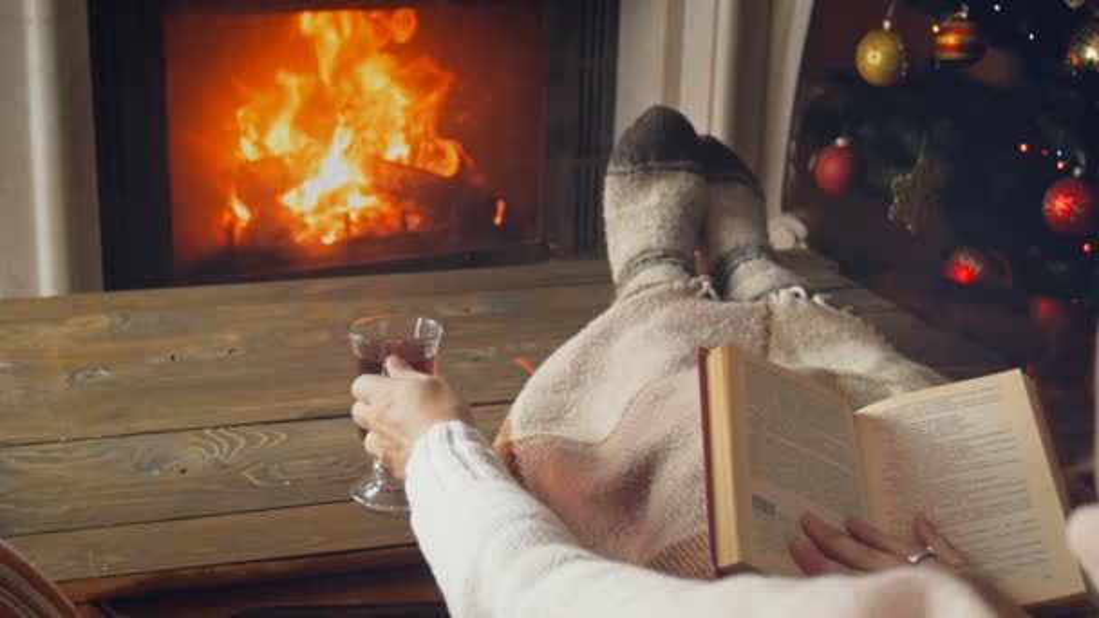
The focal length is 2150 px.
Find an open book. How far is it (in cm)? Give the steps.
Position in the image: (884, 470)
Edges: (704, 438), (1061, 503)
Apparent size = sqrt((1061 - 704)^2 + (503 - 438)^2) = 363 px
Real size ≈ 24.7 cm
Depth = focal length * real size / apparent size = 2150 * 24.7 / 363 = 146.3 cm
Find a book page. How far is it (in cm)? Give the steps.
Position in the image: (973, 479)
Edges: (893, 398), (1078, 591)
Apparent size = sqrt((1078 - 893)^2 + (591 - 398)^2) = 267 px
Real size ≈ 18.3 cm
Depth = focal length * real size / apparent size = 2150 * 18.3 / 267 = 147.4 cm
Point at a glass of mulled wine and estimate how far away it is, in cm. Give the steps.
Position in the image: (373, 362)
Edges: (378, 512), (398, 317)
Apparent size = sqrt((398 - 378)^2 + (512 - 317)^2) = 196 px
Real size ≈ 14.8 cm
Depth = focal length * real size / apparent size = 2150 * 14.8 / 196 = 162.3 cm
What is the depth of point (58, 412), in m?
1.743
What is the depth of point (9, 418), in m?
1.724
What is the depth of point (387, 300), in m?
2.040
